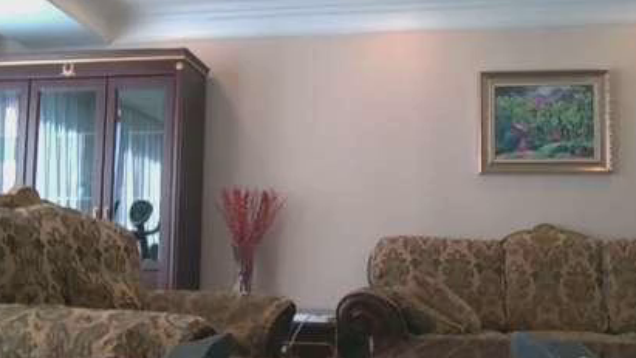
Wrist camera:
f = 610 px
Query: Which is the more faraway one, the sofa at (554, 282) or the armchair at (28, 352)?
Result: The sofa
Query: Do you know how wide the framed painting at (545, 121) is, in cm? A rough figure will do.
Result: 77 centimetres
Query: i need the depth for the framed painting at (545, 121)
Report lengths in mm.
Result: 3696 millimetres
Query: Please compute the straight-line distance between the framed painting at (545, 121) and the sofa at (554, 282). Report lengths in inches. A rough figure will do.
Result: 40 inches
